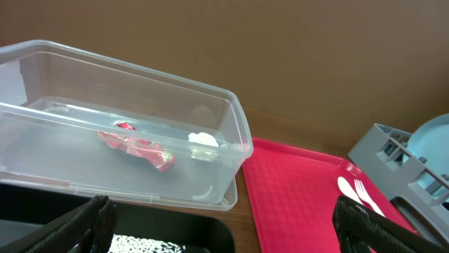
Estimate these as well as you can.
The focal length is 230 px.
the white fork side-to-side offset: right 27 cm
estimated depth of the white fork: 44 cm
